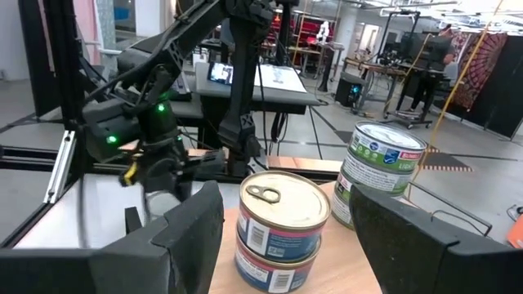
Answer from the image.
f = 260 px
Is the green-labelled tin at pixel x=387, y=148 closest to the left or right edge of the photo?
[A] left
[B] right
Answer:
[B]
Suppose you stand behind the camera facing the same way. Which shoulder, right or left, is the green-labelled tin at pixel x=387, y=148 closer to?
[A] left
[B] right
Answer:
[B]
